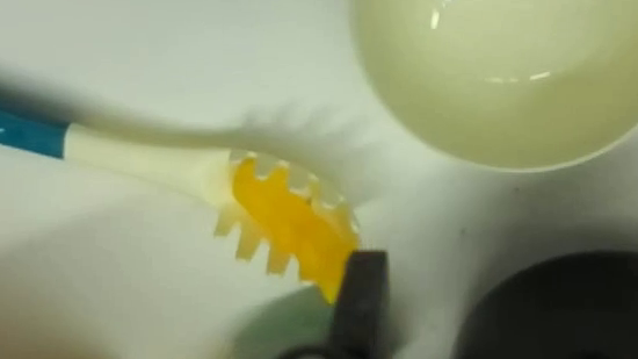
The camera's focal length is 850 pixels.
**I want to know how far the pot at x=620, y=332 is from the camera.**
8.9in.

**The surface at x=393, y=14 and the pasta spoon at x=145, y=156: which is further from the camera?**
the pasta spoon at x=145, y=156

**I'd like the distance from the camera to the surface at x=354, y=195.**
I'd say 10.9in.

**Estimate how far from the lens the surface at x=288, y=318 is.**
I'd say 12.2in.

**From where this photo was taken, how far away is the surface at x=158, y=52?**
10.4in, roughly.

